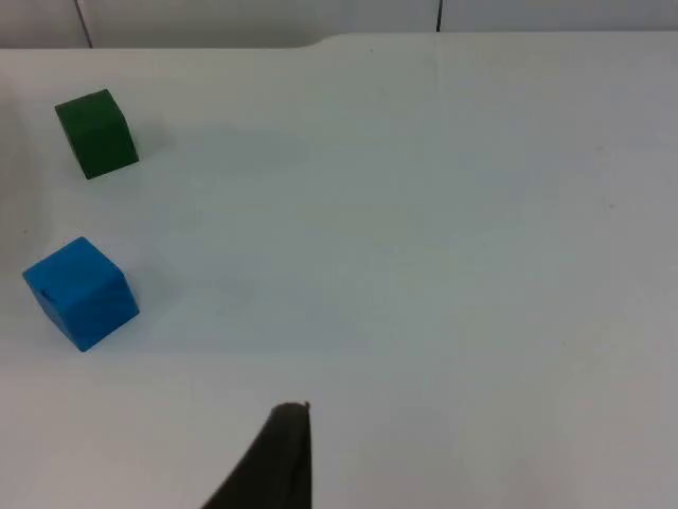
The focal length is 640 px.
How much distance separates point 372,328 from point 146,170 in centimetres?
26.6

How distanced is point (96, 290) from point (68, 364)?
0.200ft

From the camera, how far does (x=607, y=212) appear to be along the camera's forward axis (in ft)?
1.76

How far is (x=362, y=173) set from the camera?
22.73 inches

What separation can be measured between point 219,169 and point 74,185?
0.13m

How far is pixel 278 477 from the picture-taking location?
8.8 centimetres

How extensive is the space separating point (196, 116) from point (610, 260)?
401 mm

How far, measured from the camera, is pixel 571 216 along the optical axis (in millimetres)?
536

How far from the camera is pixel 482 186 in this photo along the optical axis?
1.846 ft

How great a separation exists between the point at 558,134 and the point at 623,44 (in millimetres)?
181

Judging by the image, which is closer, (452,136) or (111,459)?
(111,459)

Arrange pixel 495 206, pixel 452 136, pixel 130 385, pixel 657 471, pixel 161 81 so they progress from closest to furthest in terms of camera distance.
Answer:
pixel 657 471
pixel 130 385
pixel 495 206
pixel 452 136
pixel 161 81

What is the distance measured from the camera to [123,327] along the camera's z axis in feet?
1.56

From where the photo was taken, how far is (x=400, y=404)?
16.89 inches

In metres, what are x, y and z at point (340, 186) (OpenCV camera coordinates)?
(0.003, -0.077, 0.567)

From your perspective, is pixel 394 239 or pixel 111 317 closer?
pixel 111 317

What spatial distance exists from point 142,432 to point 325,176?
10.64 inches

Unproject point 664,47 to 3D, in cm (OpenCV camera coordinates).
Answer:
(34.8, -24.1, 69.3)

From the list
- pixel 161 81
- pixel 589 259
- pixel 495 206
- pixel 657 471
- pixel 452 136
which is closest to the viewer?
pixel 657 471

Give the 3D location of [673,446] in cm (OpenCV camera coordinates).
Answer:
(20.9, 10.8, 40.6)

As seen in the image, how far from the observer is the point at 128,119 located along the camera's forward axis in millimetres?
635

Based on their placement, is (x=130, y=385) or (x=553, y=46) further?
(x=553, y=46)

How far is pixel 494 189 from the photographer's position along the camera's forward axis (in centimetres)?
56.0
